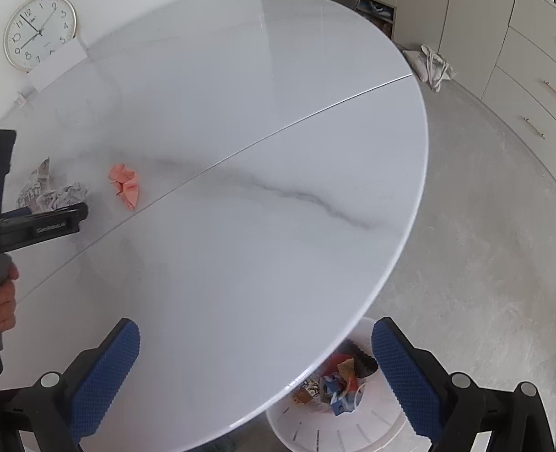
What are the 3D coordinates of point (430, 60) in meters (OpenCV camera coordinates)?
(1.003, -1.070, 1.396)

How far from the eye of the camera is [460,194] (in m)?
1.09

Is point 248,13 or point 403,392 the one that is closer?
point 403,392

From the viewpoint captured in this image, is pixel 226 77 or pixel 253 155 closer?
pixel 253 155

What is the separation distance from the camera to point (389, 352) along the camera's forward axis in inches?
3.65

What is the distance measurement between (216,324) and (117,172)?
0.693 feet

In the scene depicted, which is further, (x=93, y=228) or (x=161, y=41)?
(x=161, y=41)

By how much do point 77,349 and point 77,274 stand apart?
89 millimetres

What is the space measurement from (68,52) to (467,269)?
157.3 cm

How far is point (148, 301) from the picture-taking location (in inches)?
9.59

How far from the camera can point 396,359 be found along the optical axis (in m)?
0.09

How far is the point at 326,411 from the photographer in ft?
1.75

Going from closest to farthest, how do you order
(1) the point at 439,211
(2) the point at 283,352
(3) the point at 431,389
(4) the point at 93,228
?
1. (3) the point at 431,389
2. (2) the point at 283,352
3. (4) the point at 93,228
4. (1) the point at 439,211

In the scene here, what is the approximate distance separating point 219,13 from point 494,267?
1.31 metres

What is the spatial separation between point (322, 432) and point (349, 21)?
822mm

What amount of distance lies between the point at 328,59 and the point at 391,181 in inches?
9.75

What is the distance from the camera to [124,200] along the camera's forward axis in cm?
30.2

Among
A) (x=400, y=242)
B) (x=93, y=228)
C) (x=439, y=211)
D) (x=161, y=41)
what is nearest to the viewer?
(x=400, y=242)

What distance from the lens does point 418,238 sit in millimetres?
1025

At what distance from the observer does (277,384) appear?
7.97 inches

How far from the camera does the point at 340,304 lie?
22.8cm

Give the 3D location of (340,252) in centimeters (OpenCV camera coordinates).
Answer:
(5.6, 2.3, 24.8)

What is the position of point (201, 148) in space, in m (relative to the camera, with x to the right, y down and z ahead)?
(-0.091, -0.095, 0.323)
